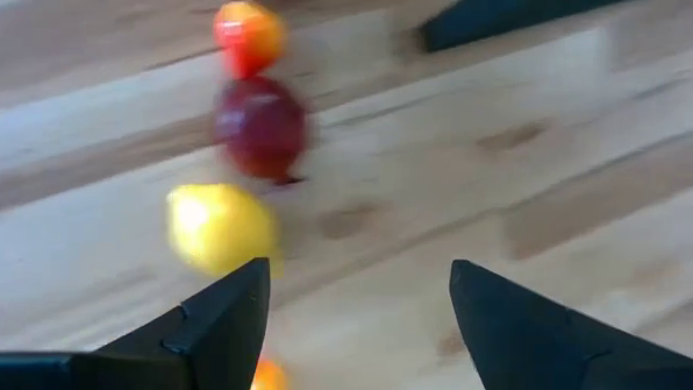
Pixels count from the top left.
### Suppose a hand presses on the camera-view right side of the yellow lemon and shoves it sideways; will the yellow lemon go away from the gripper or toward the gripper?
away from the gripper

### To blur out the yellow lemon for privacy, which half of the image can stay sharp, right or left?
right

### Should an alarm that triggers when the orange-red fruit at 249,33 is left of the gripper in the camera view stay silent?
no

